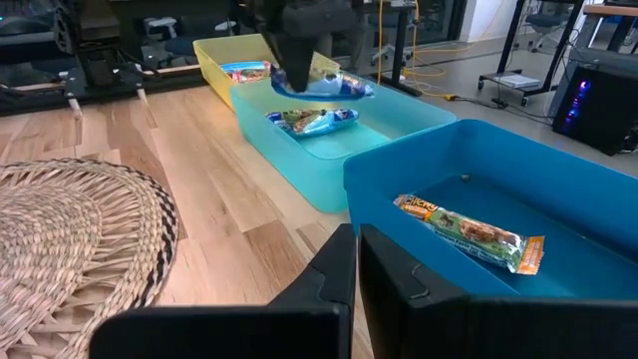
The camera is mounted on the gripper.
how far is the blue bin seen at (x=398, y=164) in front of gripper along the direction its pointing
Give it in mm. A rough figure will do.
208
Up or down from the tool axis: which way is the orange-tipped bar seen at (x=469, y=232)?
down
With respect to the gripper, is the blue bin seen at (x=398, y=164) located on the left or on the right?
right
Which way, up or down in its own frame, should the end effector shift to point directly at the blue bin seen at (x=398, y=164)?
down
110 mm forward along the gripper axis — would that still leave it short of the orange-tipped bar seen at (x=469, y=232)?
yes
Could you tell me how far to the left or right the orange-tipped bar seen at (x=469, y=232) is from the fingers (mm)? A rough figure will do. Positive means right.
+110
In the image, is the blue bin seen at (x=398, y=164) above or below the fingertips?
above
